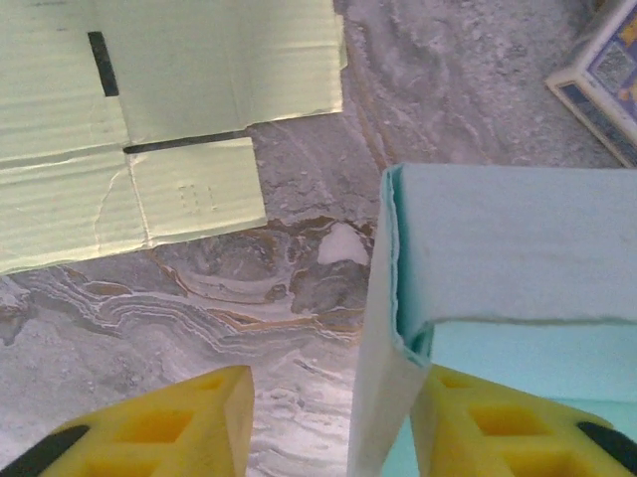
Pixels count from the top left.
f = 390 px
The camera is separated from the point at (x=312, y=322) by 167 millimetres.
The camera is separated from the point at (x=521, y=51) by 162 millimetres.
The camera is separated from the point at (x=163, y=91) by 133 millimetres.
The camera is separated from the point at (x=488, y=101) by 163 millimetres.
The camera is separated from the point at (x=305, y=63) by 143 millimetres.
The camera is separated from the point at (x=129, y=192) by 142 millimetres.
